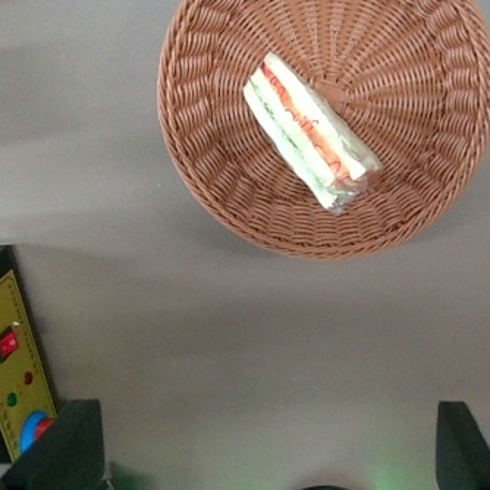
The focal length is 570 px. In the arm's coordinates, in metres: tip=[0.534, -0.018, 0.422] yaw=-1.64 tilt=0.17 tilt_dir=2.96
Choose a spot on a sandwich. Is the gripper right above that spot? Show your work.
Sandwich: pixel (308, 129)
Going straight down, the gripper lands at: (305, 163)
Offset right in the image ≈ 0.002 m
Offset up in the image ≈ 0.024 m
Image right, in the arm's axes = (cos(yaw), sin(yaw)) = (cos(-1.64), sin(-1.64)) = (-0.069, -0.998)
Image up, in the arm's axes = (-sin(yaw), cos(yaw)) = (0.998, -0.069)
Move = offset right × image right + offset up × image up = 0.002 × (-0.069, -0.998) + 0.024 × (0.998, -0.069) = (0.024, -0.004) m
Goal = tip + move = (0.534, -0.018) + (0.024, -0.004) = (0.558, -0.022) m
Distance to move = √(0.024² + (-0.004)²) = 0.024 m
Lined up (within 0.02 m)? 0.024 ≥ 0.02, so no
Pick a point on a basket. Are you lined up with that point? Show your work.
Basket: pixel (211, 13)
Going straight down, the gripper lands at: (305, 163)
Offset right in the image ≈ -0.080 m
Offset up in the image ≈ 0.116 m
Image right, in the arm's axes = (cos(yaw), sin(yaw)) = (cos(-1.64), sin(-1.64)) = (-0.069, -0.998)
Image up, in the arm's axes = (-sin(yaw), cos(yaw)) = (0.998, -0.069)
Move = offset right × image right + offset up × image up = -0.080 × (-0.069, -0.998) + 0.116 × (0.998, -0.069) = (0.121, 0.072) m
Goal = tip + move = (0.534, -0.018) + (0.121, 0.072) = (0.655, 0.054) m
Distance to move = √(0.121² + 0.072²) = 0.141 m
Lined up (within 0.02 m)? 0.141 ≥ 0.02, so no
